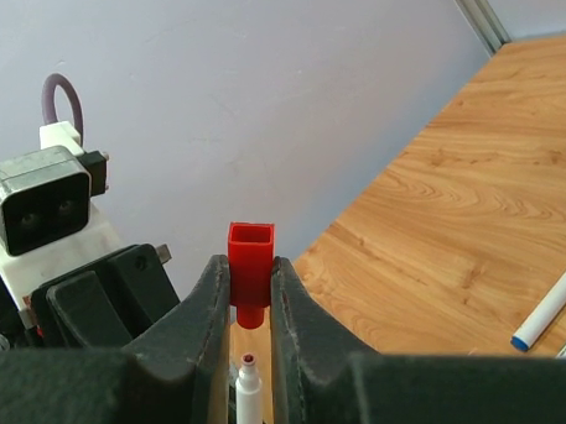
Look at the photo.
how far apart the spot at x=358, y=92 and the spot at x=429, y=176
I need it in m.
around 0.220 m
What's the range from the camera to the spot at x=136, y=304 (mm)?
around 220 mm
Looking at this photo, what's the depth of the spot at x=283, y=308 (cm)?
around 10.3 cm
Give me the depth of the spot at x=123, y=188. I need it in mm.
around 759 mm
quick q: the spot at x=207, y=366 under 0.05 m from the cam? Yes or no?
no
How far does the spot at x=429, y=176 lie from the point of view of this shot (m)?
around 0.724 m
